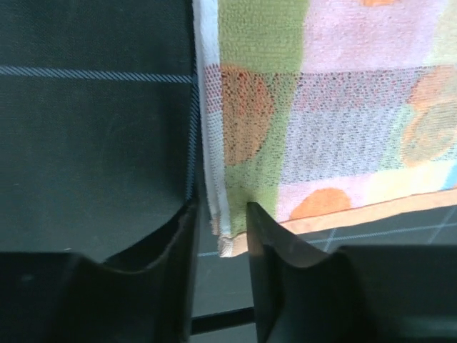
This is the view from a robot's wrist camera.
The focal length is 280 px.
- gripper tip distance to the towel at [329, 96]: 8 cm
